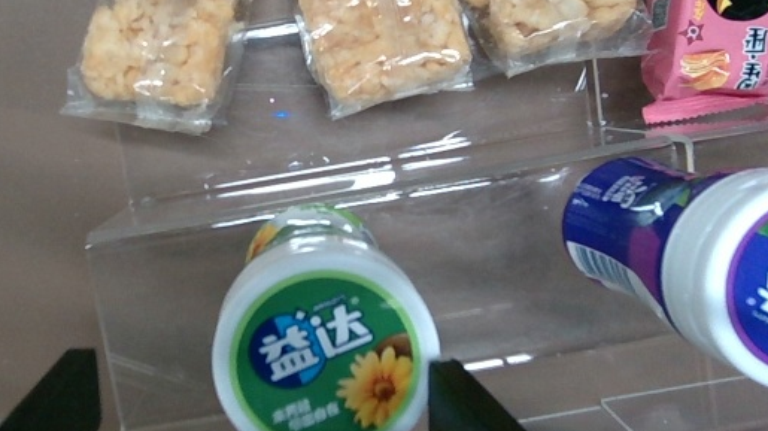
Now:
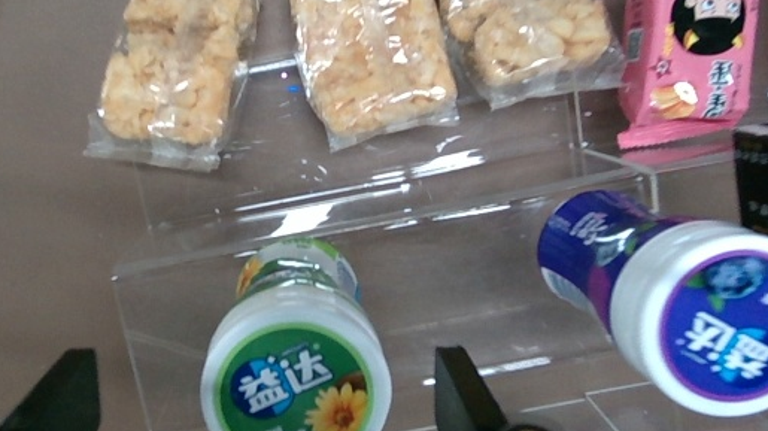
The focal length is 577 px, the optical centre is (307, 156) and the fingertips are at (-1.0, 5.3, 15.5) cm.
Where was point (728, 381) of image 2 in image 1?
out of view
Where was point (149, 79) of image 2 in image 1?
[137, 35]
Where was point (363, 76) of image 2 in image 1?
[369, 39]
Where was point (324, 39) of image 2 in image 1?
[327, 0]
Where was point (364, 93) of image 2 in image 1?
[370, 56]
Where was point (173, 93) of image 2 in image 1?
[162, 48]
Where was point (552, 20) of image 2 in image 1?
out of view
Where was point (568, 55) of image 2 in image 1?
[592, 18]
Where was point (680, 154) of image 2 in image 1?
[713, 127]
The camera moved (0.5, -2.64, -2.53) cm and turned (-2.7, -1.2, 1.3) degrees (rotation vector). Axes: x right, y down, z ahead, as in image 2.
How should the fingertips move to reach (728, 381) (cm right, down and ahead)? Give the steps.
Match in image 1: out of view, so can't triangulate
Depth by eye ≈ 16.3 cm
Right of the camera ≈ 12.1 cm
Down from the camera ≈ 6.5 cm
From the fingertips = (right, down, depth) - fingertips = (12.1, 6.5, 16.3) - (-1.0, 5.3, 15.5) = (13.1, 1.2, 0.8) cm
Between the fingers? no
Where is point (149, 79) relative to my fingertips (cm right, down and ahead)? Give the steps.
Match in image 1: (137, 35)
Lens distortion: small
Corrected for the turn = (137, 35) rotated by (2.7, 1.2, -1.3) degrees = (145, 11)
Parallax in y = 11 - 79 = -68 px
Pixels from centre = 11 - 156 = -145 px
Depth = (focal length × move down - pixels from centre × move ahead) / parallax = (577 × (-2.64) - (-145) × (-2.53)) / (-68) = (-1523.28 - 366.85) / (-68) = -1890.13 / (-68) = 27.8 cm
Right of the camera = (x - centre x) × depth / focal length = (149 - 307) × 27.8 / 577 = -7.6 cm
Down from the camera = (y - centre y) × depth / focal length = (79 - 156) × 27.8 / 577 = -3.7 cm
From the fingertips = (right, down, depth) - fingertips = (-7.6, -3.7, 27.8) - (-1.0, 5.3, 15.5) = (-6.6, -9.0, 12.3) cm
Between the fingers? no
